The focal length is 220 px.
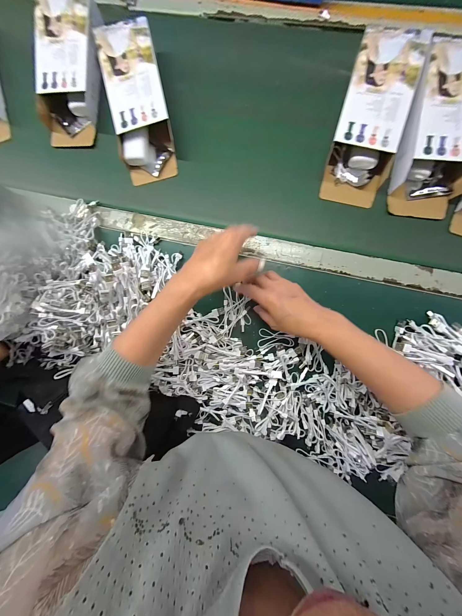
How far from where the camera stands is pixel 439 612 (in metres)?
0.14

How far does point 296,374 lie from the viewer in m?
0.39

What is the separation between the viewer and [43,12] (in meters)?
0.38

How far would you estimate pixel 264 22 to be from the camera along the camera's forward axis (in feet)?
1.34

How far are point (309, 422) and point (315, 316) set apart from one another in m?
0.21

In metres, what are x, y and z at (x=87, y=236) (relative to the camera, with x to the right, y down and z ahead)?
(-0.267, -0.132, 0.401)

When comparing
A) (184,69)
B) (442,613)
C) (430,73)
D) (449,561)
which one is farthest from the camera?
(184,69)

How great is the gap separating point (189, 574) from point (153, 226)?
0.46 m

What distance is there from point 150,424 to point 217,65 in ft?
2.20

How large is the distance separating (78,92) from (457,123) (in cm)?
64.0

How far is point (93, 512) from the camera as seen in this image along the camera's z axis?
15.2cm

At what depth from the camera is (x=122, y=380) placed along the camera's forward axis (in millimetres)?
262

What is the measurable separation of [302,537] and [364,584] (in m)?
0.05

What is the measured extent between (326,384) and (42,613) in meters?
0.36

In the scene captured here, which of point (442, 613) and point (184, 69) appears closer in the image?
point (442, 613)

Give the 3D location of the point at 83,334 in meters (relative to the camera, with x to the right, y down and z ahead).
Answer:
(-0.247, 0.044, 0.361)

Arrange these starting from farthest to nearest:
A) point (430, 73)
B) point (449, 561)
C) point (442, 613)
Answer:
point (430, 73) → point (449, 561) → point (442, 613)

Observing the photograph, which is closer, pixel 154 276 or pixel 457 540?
pixel 457 540

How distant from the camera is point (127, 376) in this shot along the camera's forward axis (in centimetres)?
26.8

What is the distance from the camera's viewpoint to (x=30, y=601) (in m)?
0.12

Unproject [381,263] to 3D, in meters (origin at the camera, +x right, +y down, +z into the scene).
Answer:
(0.262, -0.078, 0.374)

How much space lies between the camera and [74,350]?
0.37m

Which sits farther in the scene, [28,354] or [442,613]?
[28,354]
